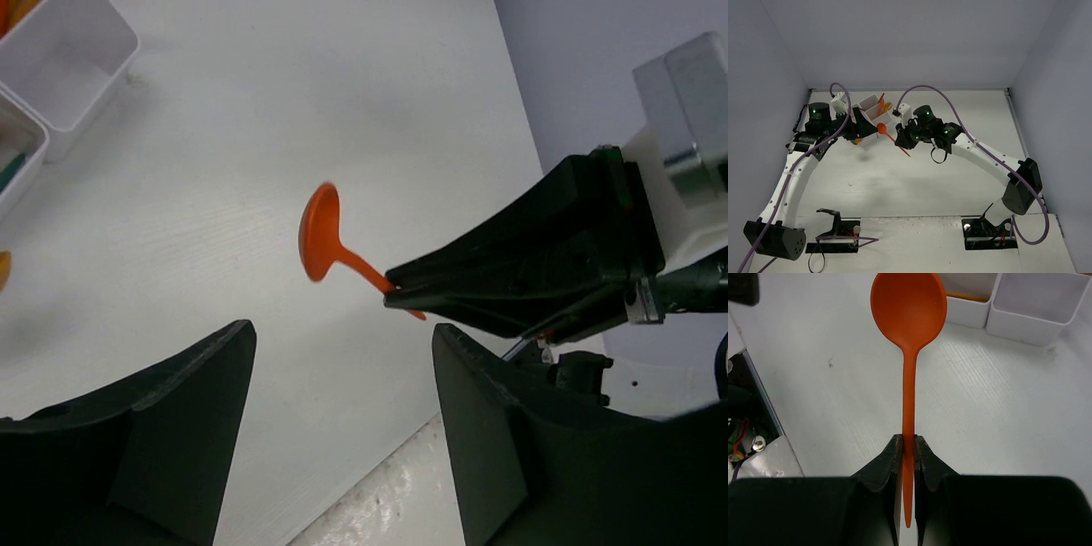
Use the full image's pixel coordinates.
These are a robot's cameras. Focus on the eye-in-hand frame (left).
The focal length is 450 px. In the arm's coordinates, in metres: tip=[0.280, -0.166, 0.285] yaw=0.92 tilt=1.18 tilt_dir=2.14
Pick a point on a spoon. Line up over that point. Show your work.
Spoon: pixel (321, 233)
Spot straight below the gripper: (138, 342)
Gap right in the picture ≈ 0.011 m
Gap up in the picture ≈ 0.042 m
Picture right, in the arm's axes = (cos(yaw), sin(yaw)) = (cos(0.92), sin(0.92)) = (0.606, 0.796)
Picture up, in the arm's axes = (-sin(yaw), cos(yaw)) = (-0.796, 0.606)
Move = gap right × picture right + gap up × picture up = 0.011 × (0.606, 0.796) + 0.042 × (-0.796, 0.606) = (-0.027, 0.034) m
New position = tip + move = (0.280, -0.166) + (-0.027, 0.034) = (0.253, -0.132) m
Length of the move = √((-0.027)² + 0.034²) = 0.043 m
Lined up before the move (within 0.02 m)? 0.043 ≥ 0.02, so no
